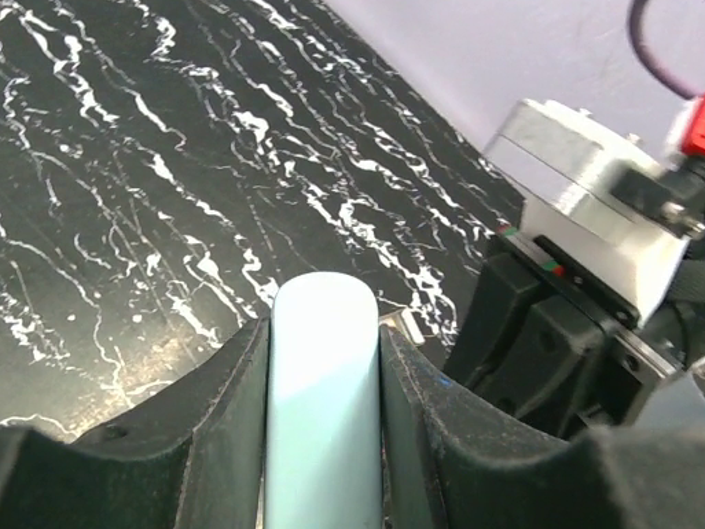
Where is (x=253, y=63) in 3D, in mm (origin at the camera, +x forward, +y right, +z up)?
(629, -116, 236)

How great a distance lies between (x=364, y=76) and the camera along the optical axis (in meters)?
0.716

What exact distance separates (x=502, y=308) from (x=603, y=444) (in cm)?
16.9

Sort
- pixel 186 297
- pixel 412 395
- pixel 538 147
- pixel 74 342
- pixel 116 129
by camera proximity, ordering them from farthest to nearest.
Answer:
pixel 116 129, pixel 186 297, pixel 74 342, pixel 538 147, pixel 412 395

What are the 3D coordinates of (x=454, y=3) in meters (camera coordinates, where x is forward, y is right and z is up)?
(0.692, 0.130, 0.333)

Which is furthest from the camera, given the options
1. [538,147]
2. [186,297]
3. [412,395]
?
[186,297]

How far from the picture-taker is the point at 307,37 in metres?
0.698

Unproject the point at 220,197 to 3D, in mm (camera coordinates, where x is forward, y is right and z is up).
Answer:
(523, -129, 66)

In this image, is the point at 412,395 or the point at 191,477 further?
the point at 412,395

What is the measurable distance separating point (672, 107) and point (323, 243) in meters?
0.427

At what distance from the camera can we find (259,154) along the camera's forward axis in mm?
569

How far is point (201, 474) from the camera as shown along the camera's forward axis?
69 mm

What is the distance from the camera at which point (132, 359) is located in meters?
0.415

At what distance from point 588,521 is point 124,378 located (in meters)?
0.420

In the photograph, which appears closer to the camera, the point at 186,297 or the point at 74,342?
the point at 74,342

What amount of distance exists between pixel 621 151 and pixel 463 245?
1.657ft

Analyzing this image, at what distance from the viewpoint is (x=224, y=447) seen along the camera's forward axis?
0.083 metres

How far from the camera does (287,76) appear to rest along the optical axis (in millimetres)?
647

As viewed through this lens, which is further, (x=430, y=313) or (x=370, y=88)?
(x=370, y=88)

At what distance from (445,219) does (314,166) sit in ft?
0.574

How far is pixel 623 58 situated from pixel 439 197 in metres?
0.256

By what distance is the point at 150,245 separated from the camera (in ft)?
1.528

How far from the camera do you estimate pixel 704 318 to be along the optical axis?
0.712ft
